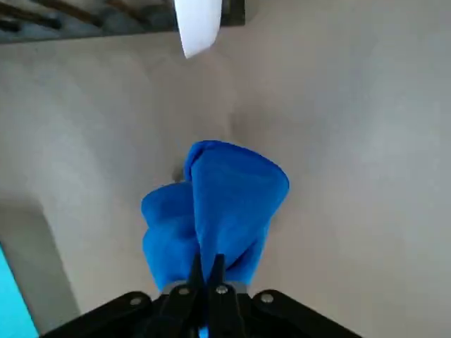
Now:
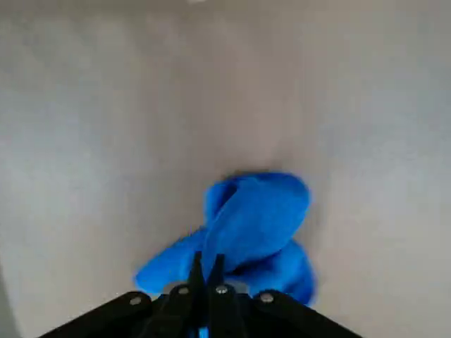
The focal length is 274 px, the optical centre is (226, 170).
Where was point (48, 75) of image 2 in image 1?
[90, 94]
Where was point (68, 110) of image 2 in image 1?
[105, 118]
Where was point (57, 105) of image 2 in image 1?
[97, 115]
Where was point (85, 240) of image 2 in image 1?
[124, 212]
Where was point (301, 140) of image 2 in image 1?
[272, 124]
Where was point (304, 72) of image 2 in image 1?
[270, 77]
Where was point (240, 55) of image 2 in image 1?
[225, 69]
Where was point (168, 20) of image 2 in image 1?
[173, 49]
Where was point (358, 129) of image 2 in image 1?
[310, 112]
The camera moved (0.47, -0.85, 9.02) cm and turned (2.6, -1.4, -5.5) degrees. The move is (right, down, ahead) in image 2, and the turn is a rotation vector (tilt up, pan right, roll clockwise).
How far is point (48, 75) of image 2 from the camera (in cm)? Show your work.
Match in image 1: (90, 94)
Lens distortion: small
Corrected for the turn = (90, 94) rotated by (-2.6, 1.4, 5.5) degrees = (107, 96)
Shift in x = 107 − 48 = 59 px
Pixels from centre = 107 − 226 = -119 px
Depth = (focal length × move right − pixels from centre × move ahead) ÷ shift = (274 × 0.47 − (-119) × 9.02) ÷ 59 = (128.78 − (-1073.38)) ÷ 59 = 1202.16 ÷ 59 = 20.4 cm
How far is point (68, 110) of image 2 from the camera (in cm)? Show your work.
Match in image 1: (105, 118)
Lens distortion: small
Corrected for the turn = (105, 118) rotated by (-2.6, 1.4, 5.5) degrees = (119, 120)
Shift in x = 119 − 68 = 51 px
Pixels from centre = 119 − 226 = -107 px
Depth = (focal length × move right − pixels from centre × move ahead) ÷ shift = (274 × 0.47 − (-107) × 9.02) ÷ 51 = (128.78 − (-965.14)) ÷ 51 = 1093.92 ÷ 51 = 21.4 cm
